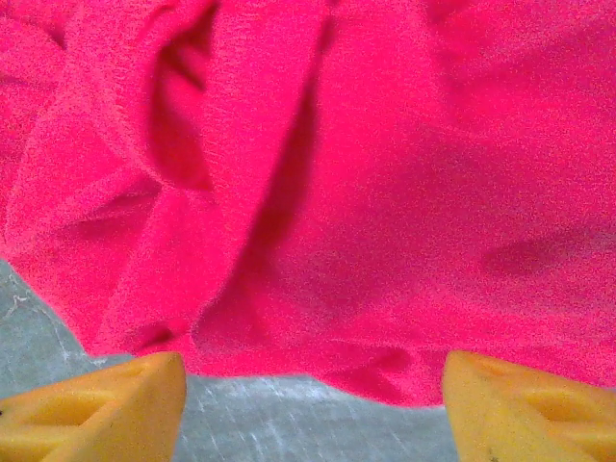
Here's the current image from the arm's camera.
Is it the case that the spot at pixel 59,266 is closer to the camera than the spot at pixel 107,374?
No.
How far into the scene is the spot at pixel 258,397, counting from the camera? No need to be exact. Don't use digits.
Twenty-one centimetres.
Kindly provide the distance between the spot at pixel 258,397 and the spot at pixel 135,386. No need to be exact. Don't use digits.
Sixteen centimetres.
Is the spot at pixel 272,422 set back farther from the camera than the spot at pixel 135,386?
Yes.
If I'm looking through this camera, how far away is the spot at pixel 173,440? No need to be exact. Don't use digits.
Nine centimetres.
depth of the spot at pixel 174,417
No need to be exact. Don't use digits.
Nine centimetres.
